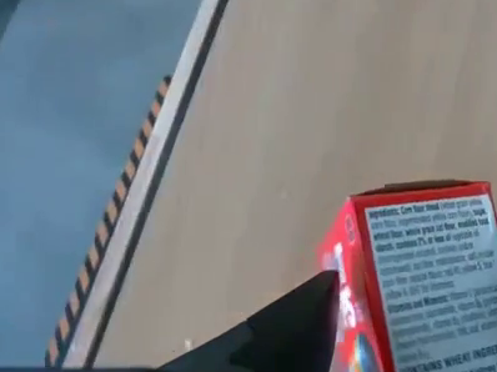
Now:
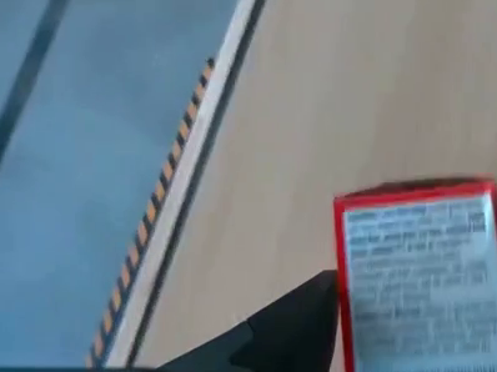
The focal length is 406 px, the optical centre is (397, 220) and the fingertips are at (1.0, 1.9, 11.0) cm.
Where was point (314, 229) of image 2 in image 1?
[275, 241]
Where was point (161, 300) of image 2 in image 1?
[119, 305]
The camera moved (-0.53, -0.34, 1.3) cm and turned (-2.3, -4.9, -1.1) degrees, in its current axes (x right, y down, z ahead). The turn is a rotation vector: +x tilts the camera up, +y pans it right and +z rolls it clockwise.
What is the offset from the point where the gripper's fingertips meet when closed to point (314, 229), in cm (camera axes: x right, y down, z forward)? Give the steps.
Same point in image 1: (275, 241)
Lens distortion: small
With the camera's turn undone = (275, 241) rotated by (2.3, 4.9, 1.1) degrees = (312, 222)
Disparity in y = 222 - 229 = -7 px, too small to triangulate
Depth by eye ≈ 17.5 cm
Right of the camera = (x - centre x) * depth / focal length = (314 - 397) * 17.5 / 406 = -3.6 cm
Down from the camera = (y - centre y) * depth / focal length = (229 - 220) * 17.5 / 406 = 0.4 cm
From the fingertips = (right, down, depth) - fingertips = (-3.6, 0.4, 17.5) - (1.0, 1.9, 11.0) = (-4.6, -1.5, 6.5) cm
If I closed now, would that point be between the fingertips? no
